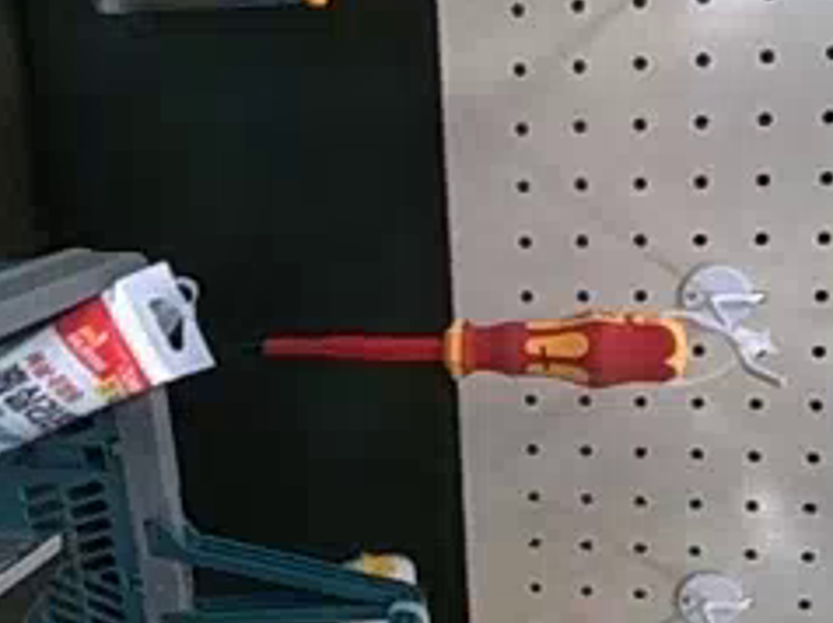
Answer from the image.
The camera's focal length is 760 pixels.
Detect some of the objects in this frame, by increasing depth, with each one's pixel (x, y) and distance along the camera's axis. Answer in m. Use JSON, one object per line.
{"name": "red yellow screwdriver", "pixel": [593, 348], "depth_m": 0.314}
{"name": "white plastic hook", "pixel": [719, 299], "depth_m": 0.379}

